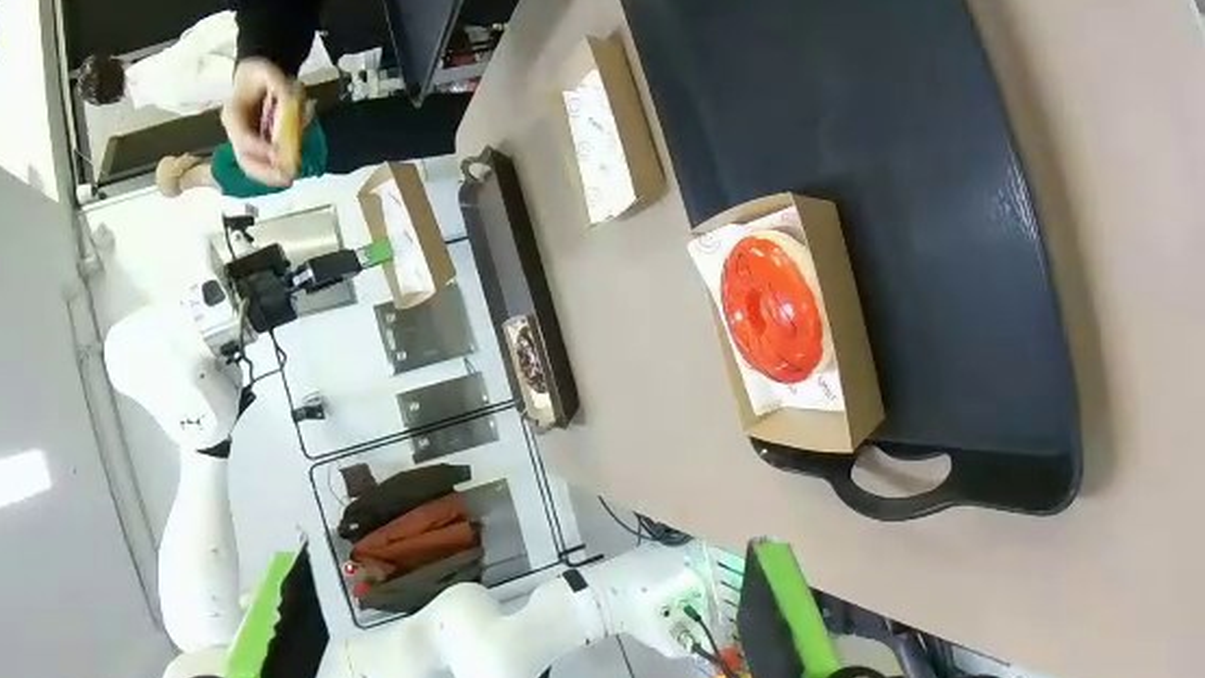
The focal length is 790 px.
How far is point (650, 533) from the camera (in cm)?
117.3
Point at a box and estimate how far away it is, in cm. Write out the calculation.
Location: (396, 207)
Endpoints: (382, 165), (428, 299)
Span in the image = sqrt((428 - 382)**2 + (299 - 165)**2) = 142 px
Physical span ~ 15.2 cm
Distance = focal length * physical span / span in the image = 790 * 15.2 / 142 = 84.6 cm
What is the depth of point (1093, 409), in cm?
27.0
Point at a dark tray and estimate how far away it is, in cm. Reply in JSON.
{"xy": [797, 11], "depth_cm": 38.4}
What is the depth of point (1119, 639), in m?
0.266
